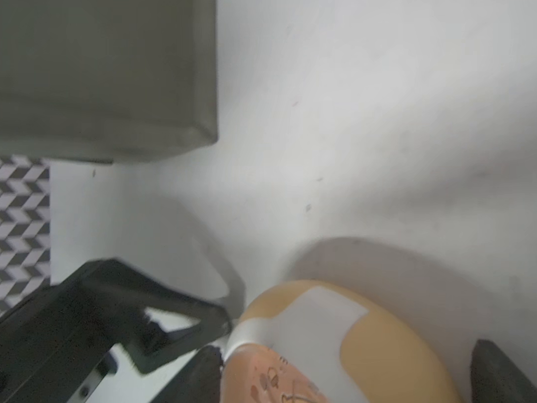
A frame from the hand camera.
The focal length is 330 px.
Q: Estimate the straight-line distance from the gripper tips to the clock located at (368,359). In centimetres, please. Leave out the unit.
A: 2
